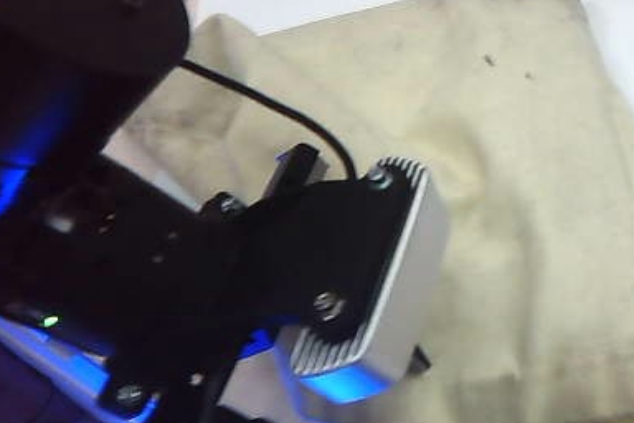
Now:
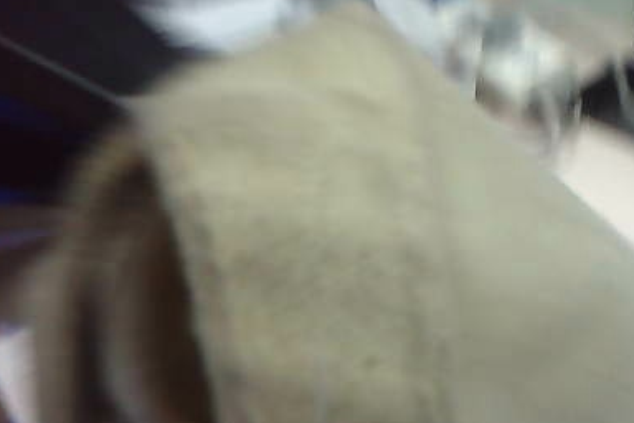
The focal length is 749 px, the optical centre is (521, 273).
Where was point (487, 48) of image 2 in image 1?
out of view
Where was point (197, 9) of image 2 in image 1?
out of view
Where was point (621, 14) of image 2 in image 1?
out of view
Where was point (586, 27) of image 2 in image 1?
out of view
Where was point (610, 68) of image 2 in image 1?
out of view
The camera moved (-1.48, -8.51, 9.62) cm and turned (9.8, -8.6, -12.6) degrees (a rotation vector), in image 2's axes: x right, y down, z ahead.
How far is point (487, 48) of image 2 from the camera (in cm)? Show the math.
Match in image 1: out of view, so can't triangulate
Estimated depth ≈ 64.2 cm
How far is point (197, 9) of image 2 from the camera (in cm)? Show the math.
Match in image 1: out of view, so can't triangulate
Estimated depth ≈ 66.6 cm
